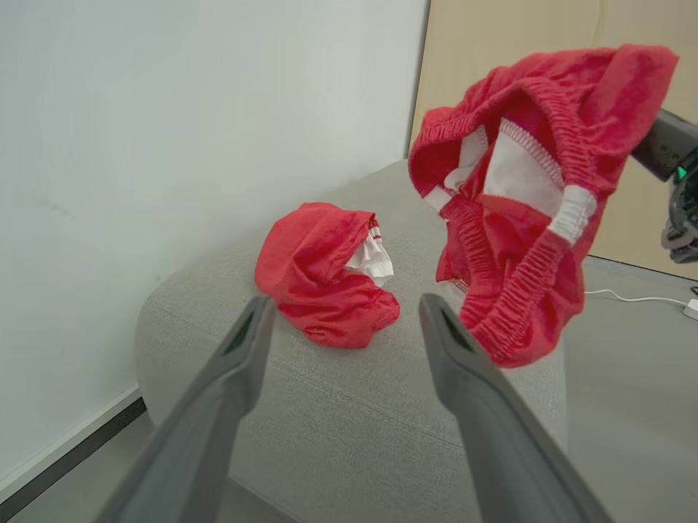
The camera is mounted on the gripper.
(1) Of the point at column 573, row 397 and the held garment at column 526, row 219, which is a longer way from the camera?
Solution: the point at column 573, row 397
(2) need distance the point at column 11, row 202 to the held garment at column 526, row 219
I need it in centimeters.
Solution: 55.4 cm
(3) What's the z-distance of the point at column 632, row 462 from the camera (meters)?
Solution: 0.643 m
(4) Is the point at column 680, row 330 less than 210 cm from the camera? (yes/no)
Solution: yes
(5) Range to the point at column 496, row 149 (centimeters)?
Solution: 18.4 cm
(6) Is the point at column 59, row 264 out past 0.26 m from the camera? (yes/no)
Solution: yes
